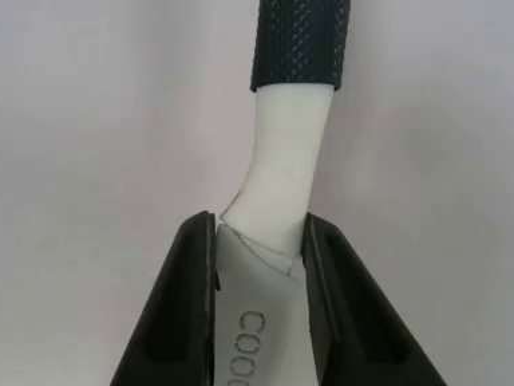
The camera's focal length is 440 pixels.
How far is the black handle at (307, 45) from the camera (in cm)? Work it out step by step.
Physical size: about 2.2 cm
Edges: (256, 45), (344, 45)
Size in the image = 344 - 256 = 88 px
Depth = focal length * physical size / size in the image = 440 * 2.2 / 88 = 11.0 cm
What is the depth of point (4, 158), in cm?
21.5
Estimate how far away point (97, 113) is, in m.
0.22
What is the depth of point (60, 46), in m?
0.22
